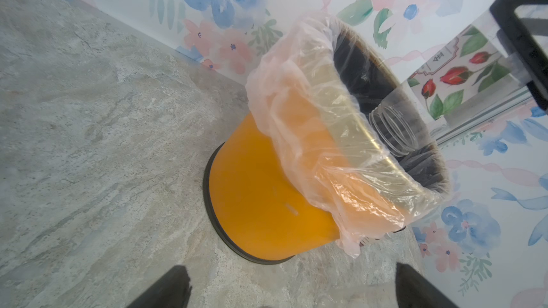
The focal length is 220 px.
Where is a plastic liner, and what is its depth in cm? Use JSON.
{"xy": [319, 82], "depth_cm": 16.3}
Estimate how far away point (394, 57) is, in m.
0.527
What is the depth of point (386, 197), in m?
0.174
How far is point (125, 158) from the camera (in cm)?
28.8
